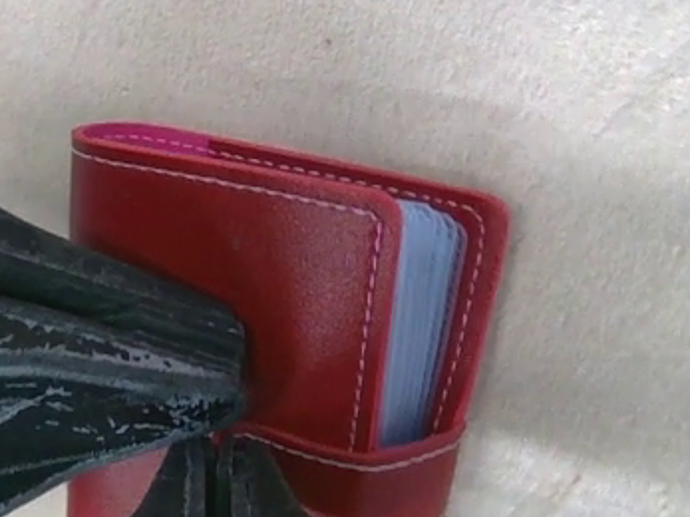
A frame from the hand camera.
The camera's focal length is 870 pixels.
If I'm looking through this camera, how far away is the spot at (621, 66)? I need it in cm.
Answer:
14.2
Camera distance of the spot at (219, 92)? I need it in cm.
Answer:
16.3
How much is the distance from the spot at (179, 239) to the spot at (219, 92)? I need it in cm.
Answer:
3.3
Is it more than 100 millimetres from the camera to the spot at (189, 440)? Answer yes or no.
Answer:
yes
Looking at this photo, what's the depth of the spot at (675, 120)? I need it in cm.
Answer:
14.2
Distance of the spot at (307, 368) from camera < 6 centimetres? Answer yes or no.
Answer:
no
